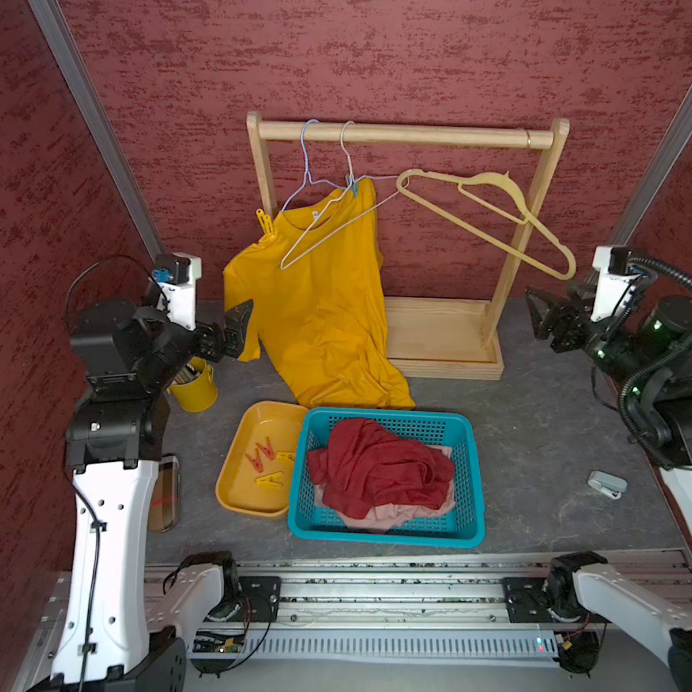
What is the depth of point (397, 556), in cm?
81.2
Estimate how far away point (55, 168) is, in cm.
75.7
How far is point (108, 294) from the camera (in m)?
0.918
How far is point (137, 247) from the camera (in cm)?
104.5
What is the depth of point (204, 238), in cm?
108.8
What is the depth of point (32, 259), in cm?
70.6
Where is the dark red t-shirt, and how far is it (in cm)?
(363, 470), 76.5 cm
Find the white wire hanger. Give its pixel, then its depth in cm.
(283, 266), 78.1 cm
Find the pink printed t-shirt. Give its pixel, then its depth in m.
(388, 517), 0.803 m
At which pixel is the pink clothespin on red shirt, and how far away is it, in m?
(269, 451), 0.924 m
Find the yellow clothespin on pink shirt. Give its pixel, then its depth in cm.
(268, 478), 88.5 cm
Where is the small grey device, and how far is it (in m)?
(601, 481), 0.876 m
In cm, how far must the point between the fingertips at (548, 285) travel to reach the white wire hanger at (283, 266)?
45.7
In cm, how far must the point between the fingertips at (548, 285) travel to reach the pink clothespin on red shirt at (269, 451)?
65.8
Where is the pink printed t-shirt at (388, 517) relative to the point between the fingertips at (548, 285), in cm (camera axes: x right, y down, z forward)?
-22.2, 42.0, 19.3
